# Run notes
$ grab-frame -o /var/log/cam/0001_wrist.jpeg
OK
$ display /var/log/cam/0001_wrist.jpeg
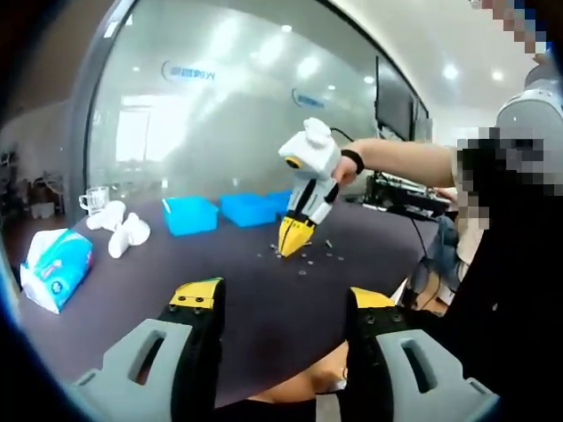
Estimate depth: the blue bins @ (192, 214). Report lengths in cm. 38
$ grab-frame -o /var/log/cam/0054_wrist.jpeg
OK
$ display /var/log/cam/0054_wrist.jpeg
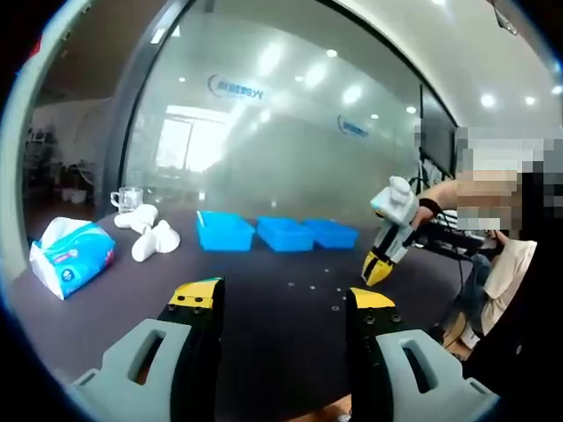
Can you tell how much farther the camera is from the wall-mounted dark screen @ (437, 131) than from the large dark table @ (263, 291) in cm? 40
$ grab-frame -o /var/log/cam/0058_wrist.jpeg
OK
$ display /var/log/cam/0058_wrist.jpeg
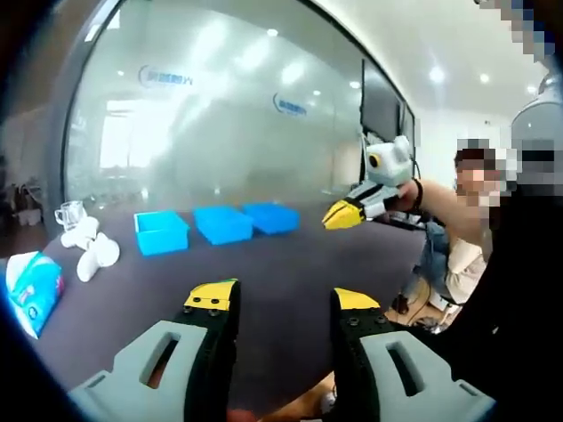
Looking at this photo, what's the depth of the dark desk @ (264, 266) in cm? 35
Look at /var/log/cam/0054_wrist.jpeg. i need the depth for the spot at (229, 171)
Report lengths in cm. 73
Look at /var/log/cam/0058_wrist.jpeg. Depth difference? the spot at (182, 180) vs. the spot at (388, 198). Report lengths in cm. 39
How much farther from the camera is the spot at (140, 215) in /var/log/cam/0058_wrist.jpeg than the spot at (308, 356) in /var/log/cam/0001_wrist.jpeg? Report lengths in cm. 26
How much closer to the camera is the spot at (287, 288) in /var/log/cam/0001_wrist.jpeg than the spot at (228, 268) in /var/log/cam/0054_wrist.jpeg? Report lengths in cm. 9
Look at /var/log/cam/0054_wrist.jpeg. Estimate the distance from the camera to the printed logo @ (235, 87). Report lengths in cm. 65
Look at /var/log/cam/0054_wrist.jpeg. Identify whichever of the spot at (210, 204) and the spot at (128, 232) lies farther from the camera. spot at (210, 204)
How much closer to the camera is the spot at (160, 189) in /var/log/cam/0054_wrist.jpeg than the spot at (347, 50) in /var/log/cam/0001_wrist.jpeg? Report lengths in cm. 33
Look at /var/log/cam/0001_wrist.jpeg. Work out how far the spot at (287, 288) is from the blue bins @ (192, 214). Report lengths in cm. 26
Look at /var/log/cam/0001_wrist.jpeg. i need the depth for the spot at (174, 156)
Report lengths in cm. 62
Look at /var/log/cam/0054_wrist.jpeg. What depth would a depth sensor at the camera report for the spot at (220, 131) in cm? 68
